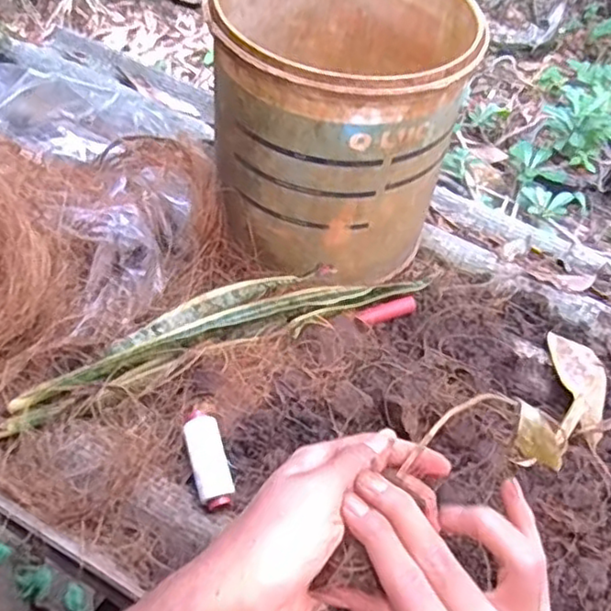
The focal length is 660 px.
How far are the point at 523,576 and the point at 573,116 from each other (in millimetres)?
1762

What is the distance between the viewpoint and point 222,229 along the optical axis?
499 millimetres

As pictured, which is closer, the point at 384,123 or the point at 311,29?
the point at 384,123

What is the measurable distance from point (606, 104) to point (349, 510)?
2.035 metres

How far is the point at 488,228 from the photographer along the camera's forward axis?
1.965 feet

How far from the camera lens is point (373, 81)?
37.7 centimetres

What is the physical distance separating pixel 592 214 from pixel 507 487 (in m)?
1.898

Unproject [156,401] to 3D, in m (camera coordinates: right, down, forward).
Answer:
(-0.095, 0.061, 0.430)

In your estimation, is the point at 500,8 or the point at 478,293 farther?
the point at 500,8

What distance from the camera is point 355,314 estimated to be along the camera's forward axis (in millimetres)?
498

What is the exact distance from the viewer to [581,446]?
44.8 centimetres

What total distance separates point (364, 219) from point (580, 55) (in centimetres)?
234.3

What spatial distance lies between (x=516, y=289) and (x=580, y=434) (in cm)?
13.6

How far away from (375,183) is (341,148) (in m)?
0.040

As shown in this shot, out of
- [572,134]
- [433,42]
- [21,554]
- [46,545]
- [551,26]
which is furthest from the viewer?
[551,26]

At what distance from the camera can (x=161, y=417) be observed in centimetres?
42.4

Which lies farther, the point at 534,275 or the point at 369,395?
the point at 534,275

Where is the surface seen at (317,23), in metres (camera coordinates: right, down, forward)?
(0.010, -0.226, 0.531)

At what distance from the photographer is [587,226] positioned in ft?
6.633

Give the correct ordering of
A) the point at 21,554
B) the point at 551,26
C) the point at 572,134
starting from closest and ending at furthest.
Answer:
the point at 21,554 → the point at 572,134 → the point at 551,26

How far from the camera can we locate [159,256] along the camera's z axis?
49.7 cm

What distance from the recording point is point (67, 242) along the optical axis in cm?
48.2

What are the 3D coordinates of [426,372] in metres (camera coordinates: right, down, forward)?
(0.087, 0.048, 0.475)
